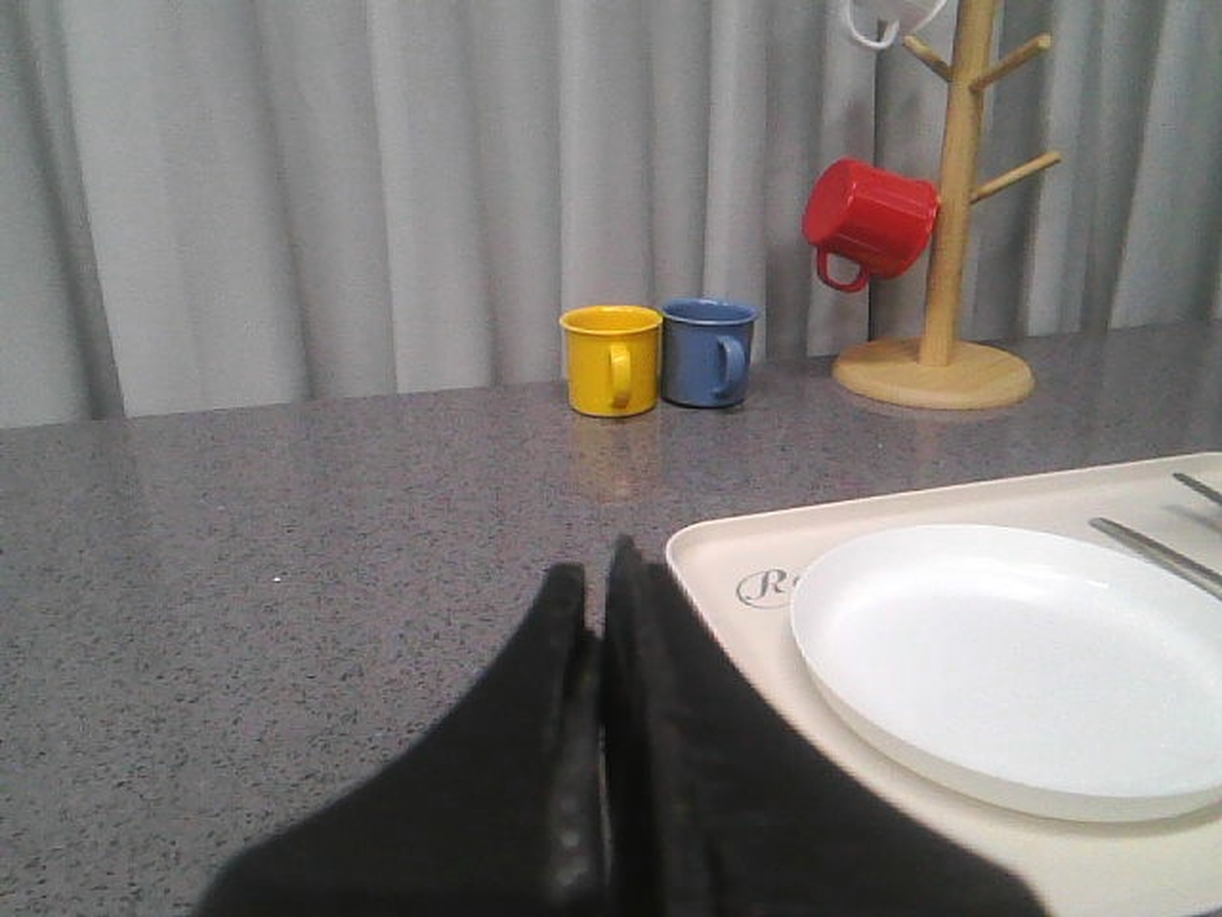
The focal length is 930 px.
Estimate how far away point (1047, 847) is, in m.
0.31
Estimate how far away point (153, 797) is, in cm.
33.9
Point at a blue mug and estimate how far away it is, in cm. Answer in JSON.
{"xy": [707, 333], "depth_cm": 68.5}
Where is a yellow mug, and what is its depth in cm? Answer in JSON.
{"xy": [613, 339], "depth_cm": 66.4}
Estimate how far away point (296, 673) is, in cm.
40.6
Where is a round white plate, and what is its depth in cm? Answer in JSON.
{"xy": [1037, 669], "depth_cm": 39.2}
